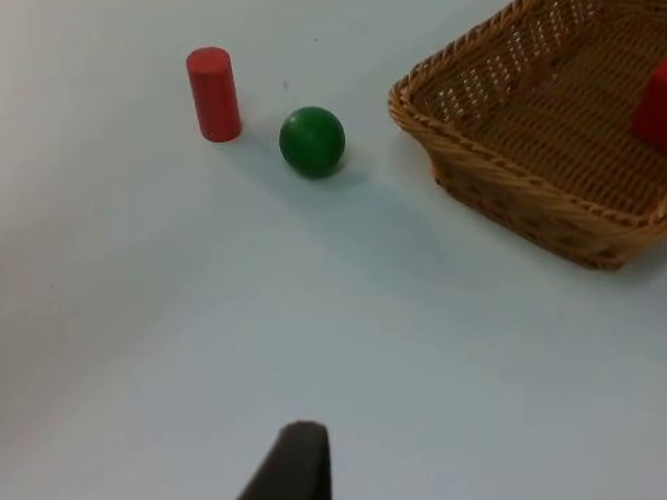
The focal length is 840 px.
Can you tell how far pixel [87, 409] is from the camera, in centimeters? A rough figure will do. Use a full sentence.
Pixel [87, 409] lies at roughly 45 cm from the camera.
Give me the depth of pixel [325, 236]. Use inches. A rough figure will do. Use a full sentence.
Pixel [325, 236] lies at roughly 21 in from the camera.
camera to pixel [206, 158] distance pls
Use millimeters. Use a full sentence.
In this image, the depth of pixel [206, 158] is roughly 579 mm.
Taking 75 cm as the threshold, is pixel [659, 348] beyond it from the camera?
Nope
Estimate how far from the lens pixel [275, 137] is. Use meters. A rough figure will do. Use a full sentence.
Pixel [275, 137] appears at a camera distance of 0.59 m.
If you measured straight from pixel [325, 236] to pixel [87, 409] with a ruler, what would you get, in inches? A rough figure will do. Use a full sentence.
The distance of pixel [325, 236] from pixel [87, 409] is about 7 in.
